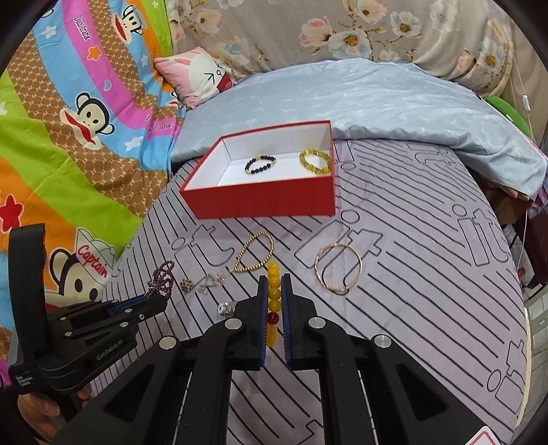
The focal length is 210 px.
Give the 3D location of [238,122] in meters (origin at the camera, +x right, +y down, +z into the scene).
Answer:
(-0.096, -0.285, 0.505)

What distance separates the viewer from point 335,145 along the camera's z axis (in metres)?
0.391

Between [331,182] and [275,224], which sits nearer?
[331,182]

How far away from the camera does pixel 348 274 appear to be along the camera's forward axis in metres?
0.222

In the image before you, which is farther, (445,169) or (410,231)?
(445,169)

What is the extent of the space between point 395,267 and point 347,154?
0.785ft

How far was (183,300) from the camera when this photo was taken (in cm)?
25.3

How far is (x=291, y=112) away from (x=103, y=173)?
50.3cm

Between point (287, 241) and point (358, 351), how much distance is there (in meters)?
0.211

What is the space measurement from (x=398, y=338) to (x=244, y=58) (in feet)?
4.201

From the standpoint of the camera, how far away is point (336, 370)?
0.049 meters

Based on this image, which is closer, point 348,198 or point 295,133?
point 348,198

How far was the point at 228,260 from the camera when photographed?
0.905 feet

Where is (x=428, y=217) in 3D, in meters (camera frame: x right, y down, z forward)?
(0.208, -0.018, 0.232)

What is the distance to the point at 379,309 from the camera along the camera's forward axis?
18.7 centimetres

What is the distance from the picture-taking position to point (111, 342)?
8.8 cm

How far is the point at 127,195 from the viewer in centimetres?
45.2

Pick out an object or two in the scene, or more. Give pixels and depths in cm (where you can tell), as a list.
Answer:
- yellow bead bracelet [273,291]
- thin rose-gold bangle [337,271]
- cartoon quilt [69,136]
- blue pillow [376,99]: 45.1 cm
- thin chain [212,280]
